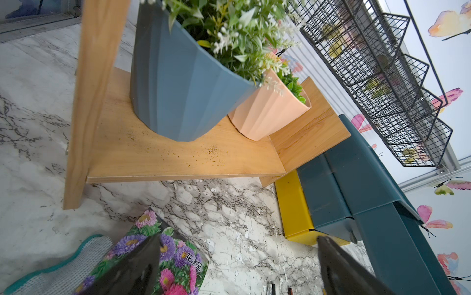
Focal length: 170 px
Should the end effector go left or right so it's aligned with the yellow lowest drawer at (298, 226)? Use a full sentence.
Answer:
To center on the yellow lowest drawer at (298, 226), the arm must translate right.
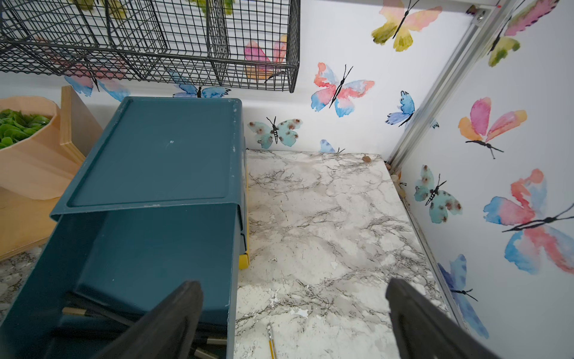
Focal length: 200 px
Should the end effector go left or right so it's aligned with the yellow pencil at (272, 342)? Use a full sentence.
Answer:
To center on the yellow pencil at (272, 342), the arm must translate left.
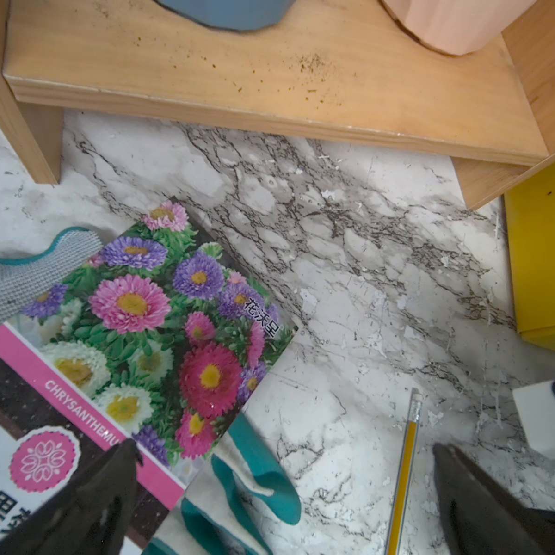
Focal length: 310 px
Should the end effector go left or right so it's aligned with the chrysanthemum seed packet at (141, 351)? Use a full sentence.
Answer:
To center on the chrysanthemum seed packet at (141, 351), the arm must translate left.
